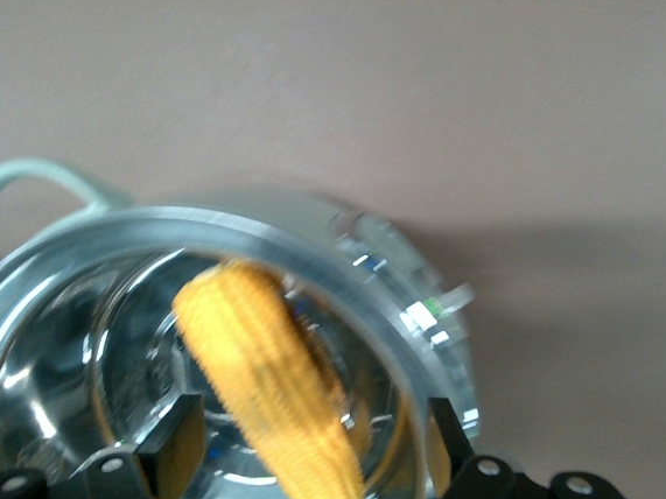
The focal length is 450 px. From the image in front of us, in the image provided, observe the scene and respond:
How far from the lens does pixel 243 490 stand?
0.263 m

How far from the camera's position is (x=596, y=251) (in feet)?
0.928

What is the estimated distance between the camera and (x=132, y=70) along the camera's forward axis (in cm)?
29.9

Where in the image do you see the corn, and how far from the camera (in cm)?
(270, 394), 22.3 cm

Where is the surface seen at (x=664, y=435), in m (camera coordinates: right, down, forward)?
(0.227, 0.127, 0.298)

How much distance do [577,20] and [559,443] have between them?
0.277 meters

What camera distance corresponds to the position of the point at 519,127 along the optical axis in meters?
0.276

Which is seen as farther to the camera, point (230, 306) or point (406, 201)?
point (406, 201)

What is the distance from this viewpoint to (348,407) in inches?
10.13

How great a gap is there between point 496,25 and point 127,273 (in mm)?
256

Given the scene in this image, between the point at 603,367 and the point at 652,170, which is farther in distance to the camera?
the point at 603,367

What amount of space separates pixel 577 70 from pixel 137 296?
29.3 centimetres

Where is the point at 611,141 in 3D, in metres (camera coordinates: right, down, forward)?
(0.172, -0.067, 0.271)

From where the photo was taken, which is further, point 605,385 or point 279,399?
point 605,385

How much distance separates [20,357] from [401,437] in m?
0.184

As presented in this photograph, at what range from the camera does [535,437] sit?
0.309 meters

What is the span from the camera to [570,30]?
0.862ft

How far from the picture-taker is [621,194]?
275 mm
